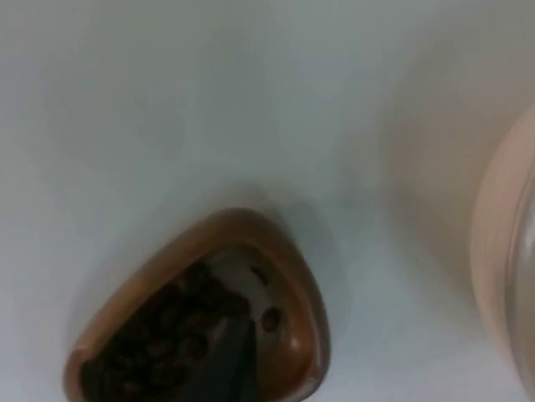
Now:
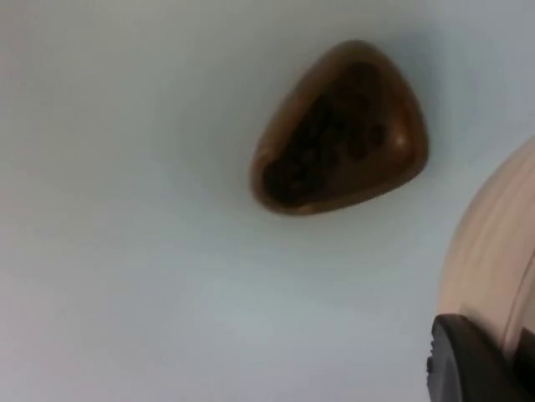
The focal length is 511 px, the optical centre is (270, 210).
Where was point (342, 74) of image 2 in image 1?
[199, 256]
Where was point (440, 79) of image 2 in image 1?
[366, 260]
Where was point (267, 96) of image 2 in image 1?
[114, 257]
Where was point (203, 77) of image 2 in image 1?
[24, 225]
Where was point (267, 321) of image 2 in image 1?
out of view
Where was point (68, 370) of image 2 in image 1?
out of view
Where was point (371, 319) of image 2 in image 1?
out of view
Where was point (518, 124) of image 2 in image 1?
[479, 330]
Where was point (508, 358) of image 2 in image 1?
on the gripper
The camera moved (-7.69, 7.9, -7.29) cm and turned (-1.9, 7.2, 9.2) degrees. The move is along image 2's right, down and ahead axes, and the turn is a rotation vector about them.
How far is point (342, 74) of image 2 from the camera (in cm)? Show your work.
In image 1: (199, 256)
Lens distortion: small
Corrected for the turn = (199, 256) rotated by (1.9, -7.2, -9.2) degrees = (140, 256)
Disparity in x = 140 - 342 = -202 px
Pixels from centre = 140 - 270 = -130 px
Depth = (focal length · move right - pixels from centre · move ahead) / disparity = (511 · (-7.69) - (-130) · (-7.29)) / (-202) = (-3929.59 - 947.7) / (-202) = -4877.29 / (-202) = 24.1 cm
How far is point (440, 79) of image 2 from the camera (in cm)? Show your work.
In image 1: (366, 260)
Lens distortion: small
Corrected for the turn = (366, 260) rotated by (1.9, -7.2, -9.2) degrees = (306, 232)
Disparity in y = 232 - 79 = 153 px
Pixels from centre = 232 - 210 = 22 px
Depth = (focal length · move down - pixels from centre · move ahead) / disparity = (511 · 7.9 - 22 · (-7.29)) / 153 = (4036.9 - (-160.38)) / 153 = 4197.28 / 153 = 27.4 cm
